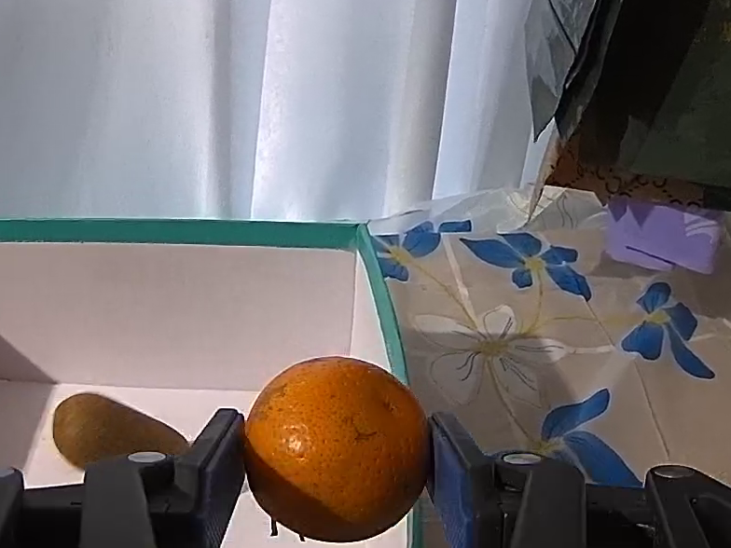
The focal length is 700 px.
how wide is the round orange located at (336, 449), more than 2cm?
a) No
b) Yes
b)

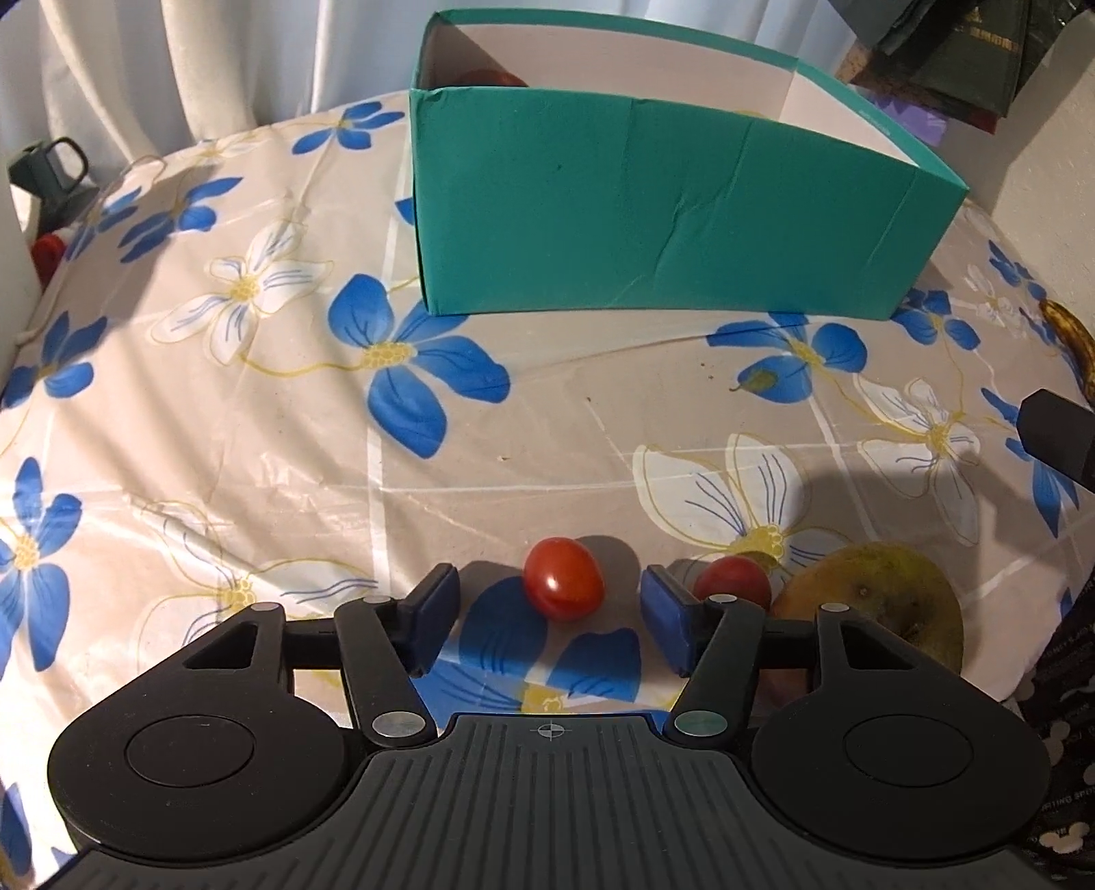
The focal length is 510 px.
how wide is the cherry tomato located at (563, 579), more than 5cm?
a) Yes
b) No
b)

